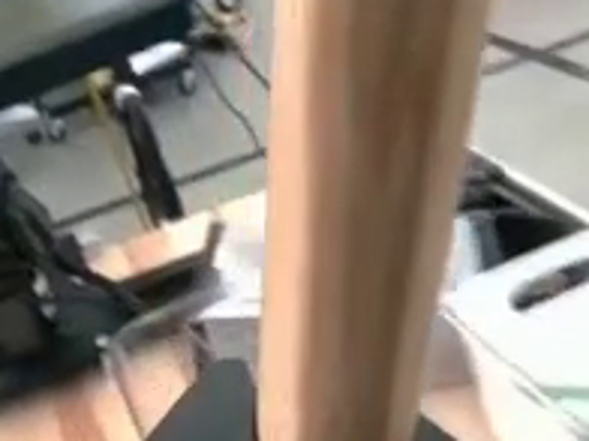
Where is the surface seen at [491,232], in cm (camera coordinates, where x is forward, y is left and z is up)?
(63.9, -12.3, -0.8)

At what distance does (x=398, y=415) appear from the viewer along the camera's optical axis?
0.203 ft

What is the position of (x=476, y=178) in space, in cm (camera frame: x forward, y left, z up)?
(75.4, -13.4, 3.1)

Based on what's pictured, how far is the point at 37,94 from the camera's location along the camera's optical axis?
3.315 ft

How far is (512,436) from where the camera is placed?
512 millimetres

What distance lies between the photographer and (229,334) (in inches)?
22.62

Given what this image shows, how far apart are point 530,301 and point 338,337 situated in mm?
505

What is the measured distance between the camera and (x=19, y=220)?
629 mm

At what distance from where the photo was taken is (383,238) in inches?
2.13

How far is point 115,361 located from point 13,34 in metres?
0.51

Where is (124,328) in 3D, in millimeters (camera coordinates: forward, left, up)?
(686, 122, -77)

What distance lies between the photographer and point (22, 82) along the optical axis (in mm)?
995

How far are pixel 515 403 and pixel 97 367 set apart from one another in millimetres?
313

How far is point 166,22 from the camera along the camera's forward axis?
42.66 inches

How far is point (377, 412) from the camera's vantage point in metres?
0.06
